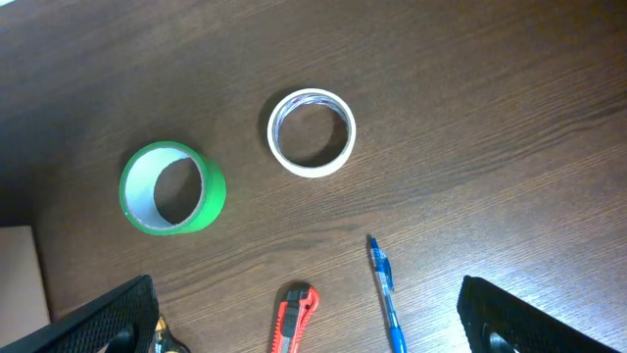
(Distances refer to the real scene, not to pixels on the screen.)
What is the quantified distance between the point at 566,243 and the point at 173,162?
42.3cm

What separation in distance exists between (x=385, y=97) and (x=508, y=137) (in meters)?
0.14

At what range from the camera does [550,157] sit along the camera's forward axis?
1.088ft

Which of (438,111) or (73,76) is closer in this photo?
(438,111)

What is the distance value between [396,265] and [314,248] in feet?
0.28

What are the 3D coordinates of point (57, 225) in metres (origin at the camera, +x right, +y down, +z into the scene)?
(-0.286, 0.056, 0.355)

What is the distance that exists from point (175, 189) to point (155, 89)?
12.3 cm

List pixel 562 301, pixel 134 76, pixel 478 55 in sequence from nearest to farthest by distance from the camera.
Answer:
pixel 562 301
pixel 478 55
pixel 134 76

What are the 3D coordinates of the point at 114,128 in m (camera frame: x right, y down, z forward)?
(-0.229, -0.054, 0.368)

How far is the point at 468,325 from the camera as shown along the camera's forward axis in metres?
0.09

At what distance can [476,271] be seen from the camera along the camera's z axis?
0.32 m

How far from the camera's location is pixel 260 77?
36.5 centimetres

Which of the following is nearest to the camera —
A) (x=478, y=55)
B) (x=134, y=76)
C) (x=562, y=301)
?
(x=562, y=301)

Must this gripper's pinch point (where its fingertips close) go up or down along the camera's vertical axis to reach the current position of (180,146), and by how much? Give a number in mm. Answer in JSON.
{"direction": "up", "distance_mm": 63}

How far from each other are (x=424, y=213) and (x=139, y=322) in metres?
0.30

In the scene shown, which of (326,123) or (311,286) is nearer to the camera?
(311,286)

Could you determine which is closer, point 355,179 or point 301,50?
point 355,179

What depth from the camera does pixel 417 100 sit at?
0.35 meters

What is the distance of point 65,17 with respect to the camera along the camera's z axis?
39.5 cm

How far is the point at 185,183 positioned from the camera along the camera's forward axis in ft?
1.15

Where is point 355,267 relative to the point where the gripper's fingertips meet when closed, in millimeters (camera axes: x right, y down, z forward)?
(46, 59, 233)

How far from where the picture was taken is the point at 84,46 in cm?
38.7

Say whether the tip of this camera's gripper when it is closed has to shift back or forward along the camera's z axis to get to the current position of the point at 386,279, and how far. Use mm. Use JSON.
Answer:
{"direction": "forward", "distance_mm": 222}

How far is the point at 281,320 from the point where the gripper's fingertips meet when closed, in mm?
248

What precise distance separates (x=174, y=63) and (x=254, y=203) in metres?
0.19

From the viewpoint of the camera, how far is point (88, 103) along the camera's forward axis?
0.38 metres

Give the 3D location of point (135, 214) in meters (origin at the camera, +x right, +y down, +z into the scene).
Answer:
(-0.167, 0.037, 0.302)
